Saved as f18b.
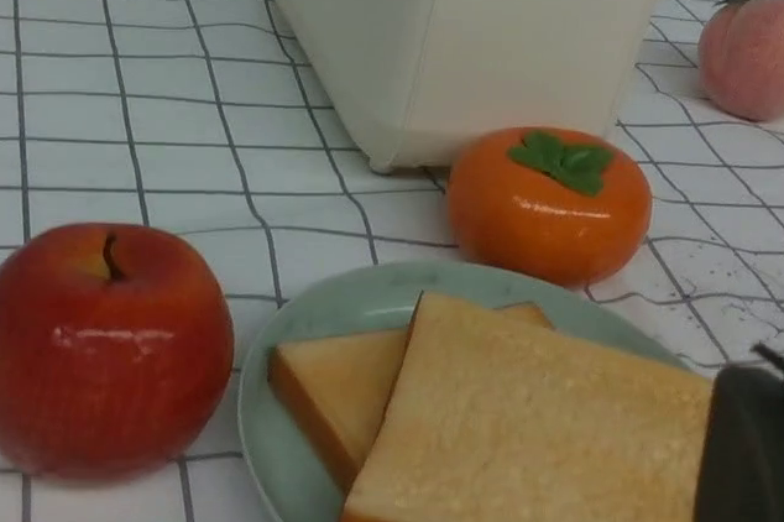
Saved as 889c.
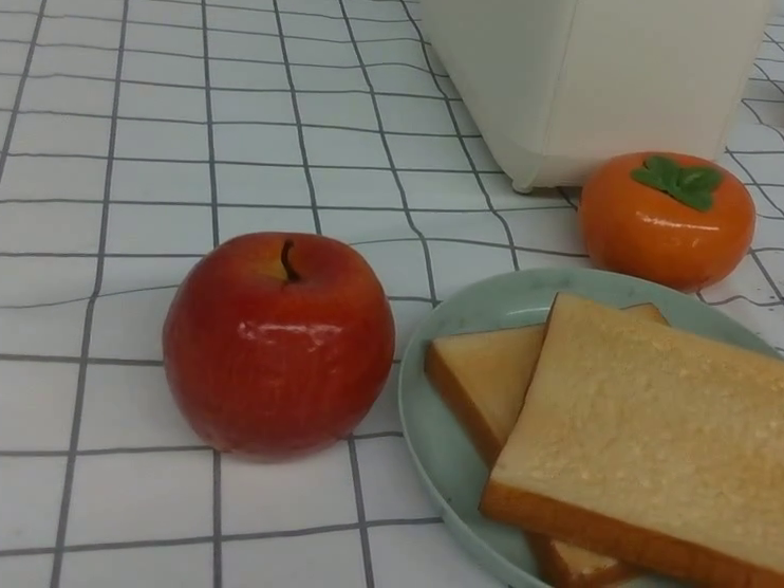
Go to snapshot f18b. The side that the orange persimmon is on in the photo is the right.
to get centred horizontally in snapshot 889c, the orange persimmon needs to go left.
